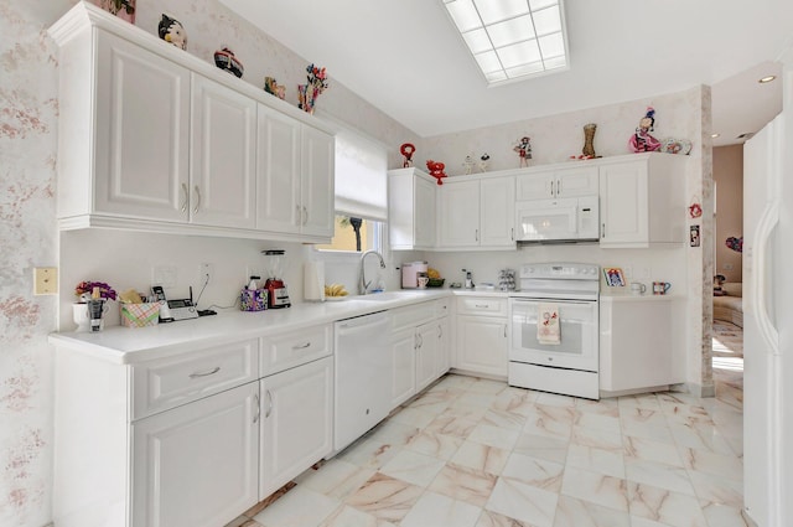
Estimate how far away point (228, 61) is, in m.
2.027
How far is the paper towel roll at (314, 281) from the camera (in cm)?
280.3
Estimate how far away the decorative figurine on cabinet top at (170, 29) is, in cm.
177.0
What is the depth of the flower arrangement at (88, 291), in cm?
164.2
